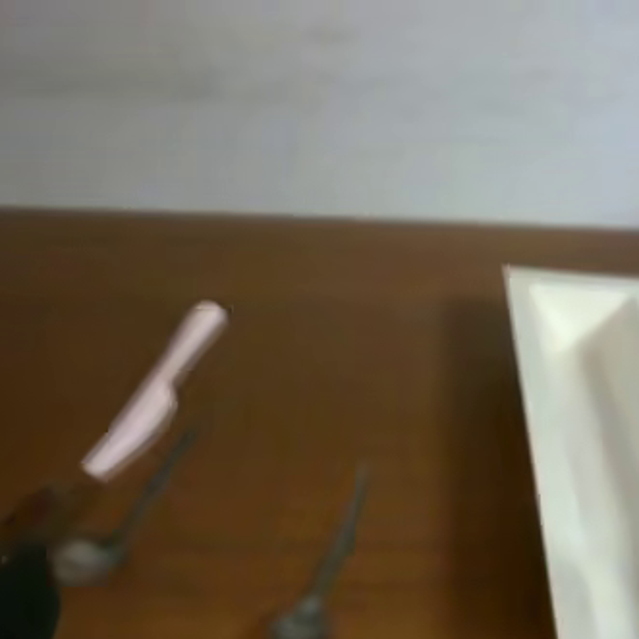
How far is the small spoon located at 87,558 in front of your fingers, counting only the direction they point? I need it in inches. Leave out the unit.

6.5

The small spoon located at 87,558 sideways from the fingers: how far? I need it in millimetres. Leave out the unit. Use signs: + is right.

-136

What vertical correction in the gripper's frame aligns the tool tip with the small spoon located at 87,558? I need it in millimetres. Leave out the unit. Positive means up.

-161

